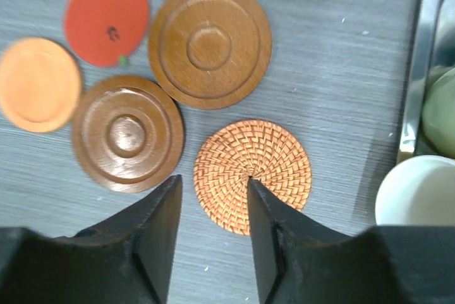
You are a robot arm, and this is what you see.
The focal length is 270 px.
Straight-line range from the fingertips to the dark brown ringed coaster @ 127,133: 139 mm.
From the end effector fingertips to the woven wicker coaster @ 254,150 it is 107 mm.
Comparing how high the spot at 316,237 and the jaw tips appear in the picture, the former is lower.
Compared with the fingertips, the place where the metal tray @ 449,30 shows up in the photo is higher.
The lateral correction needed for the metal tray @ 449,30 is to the right.
